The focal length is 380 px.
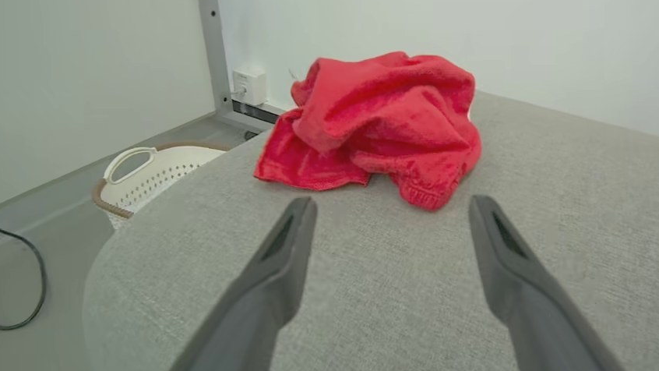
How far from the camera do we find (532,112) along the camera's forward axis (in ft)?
1.380

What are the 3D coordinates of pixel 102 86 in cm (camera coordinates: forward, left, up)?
(79.9, 45.0, 19.7)

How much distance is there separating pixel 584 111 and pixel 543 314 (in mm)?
742

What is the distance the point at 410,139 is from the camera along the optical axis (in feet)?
0.862

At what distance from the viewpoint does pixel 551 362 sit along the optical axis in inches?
2.41

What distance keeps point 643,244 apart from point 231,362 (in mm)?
288

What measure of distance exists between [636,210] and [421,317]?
19.7cm

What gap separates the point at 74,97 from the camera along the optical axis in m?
0.766

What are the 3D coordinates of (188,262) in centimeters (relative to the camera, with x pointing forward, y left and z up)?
(24.6, 8.3, -4.6)

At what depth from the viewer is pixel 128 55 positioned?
0.816m

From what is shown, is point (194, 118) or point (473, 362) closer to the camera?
point (473, 362)

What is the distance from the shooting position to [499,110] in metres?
0.426

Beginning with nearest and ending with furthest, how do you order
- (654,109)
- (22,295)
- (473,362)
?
(473,362)
(654,109)
(22,295)

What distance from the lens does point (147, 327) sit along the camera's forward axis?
217 mm

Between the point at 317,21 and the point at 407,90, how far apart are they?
2.235 feet

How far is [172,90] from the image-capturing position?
3.059 ft

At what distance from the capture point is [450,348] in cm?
20.0

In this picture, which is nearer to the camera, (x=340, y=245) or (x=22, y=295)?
(x=340, y=245)

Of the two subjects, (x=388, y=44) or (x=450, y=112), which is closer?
(x=450, y=112)

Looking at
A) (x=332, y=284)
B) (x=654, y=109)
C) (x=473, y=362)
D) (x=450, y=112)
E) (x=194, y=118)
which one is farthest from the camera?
(x=194, y=118)

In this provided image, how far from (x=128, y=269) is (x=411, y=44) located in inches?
27.69

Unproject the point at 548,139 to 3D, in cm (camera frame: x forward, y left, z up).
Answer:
(36.1, -22.0, 4.5)

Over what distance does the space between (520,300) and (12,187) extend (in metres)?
0.906
